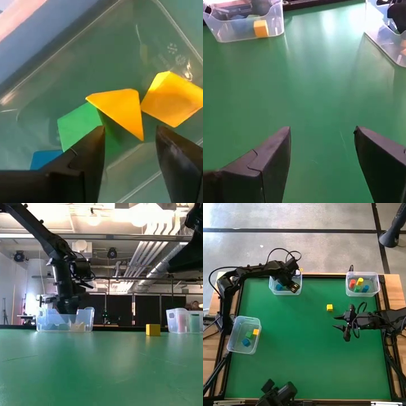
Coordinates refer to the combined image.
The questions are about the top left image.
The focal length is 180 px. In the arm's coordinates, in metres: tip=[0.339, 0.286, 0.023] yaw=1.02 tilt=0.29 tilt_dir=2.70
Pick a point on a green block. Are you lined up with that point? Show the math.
Green block: pixel (77, 127)
Where the gripper would land: (132, 133)
Gap right in the image ≈ -0.036 m
Gap up in the image ≈ 0.003 m
Image right, in the arm's axes = (cos(yaw), sin(yaw)) = (cos(1.02), sin(1.02)) = (0.523, 0.852)
Image up, in the arm's axes = (-sin(yaw), cos(yaw)) = (-0.852, 0.523)
Move = gap right * image right + gap up * image up = -0.036 * (0.523, 0.852) + 0.003 * (-0.852, 0.523) = (-0.021, -0.029) m
New position = tip + move = (0.339, 0.286) + (-0.021, -0.029) = (0.318, 0.257) m
Distance to move = sqrt((-0.021)^2 + (-0.029)^2) = 0.036 m
Lined up (within 0.02 m)? 0.036 >= 0.02, so no
